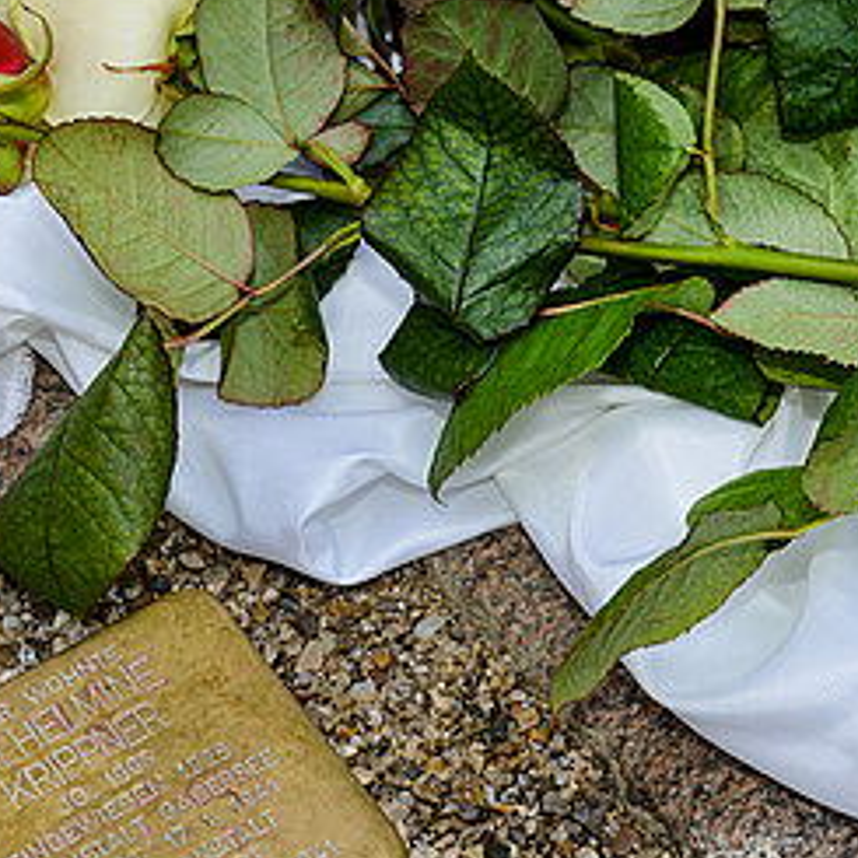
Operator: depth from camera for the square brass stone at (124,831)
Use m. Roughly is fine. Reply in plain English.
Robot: 0.79 m or so.
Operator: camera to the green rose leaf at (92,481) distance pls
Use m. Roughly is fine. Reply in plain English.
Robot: Around 0.79 m.
